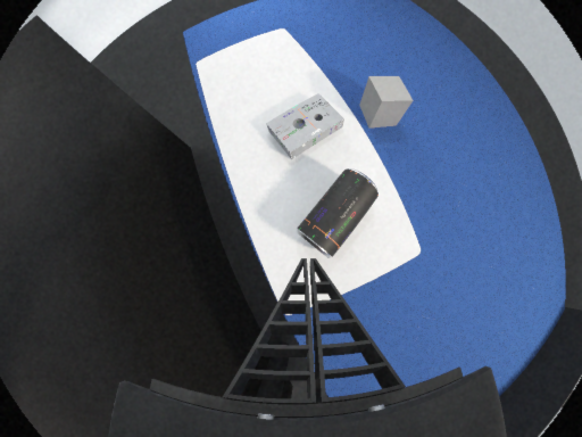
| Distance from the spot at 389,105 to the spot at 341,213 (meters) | 0.197 |
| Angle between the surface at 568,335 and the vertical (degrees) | 0 |
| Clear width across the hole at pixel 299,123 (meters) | 0.021 |
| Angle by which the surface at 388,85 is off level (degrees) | 0 |
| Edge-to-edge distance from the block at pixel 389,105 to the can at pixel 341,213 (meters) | 0.115 |
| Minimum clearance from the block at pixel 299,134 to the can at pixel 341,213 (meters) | 0.074 |
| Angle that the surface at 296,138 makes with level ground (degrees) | 0 |
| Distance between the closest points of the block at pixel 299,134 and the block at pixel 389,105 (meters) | 0.051 |
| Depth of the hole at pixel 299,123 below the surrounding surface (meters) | 0.011 |
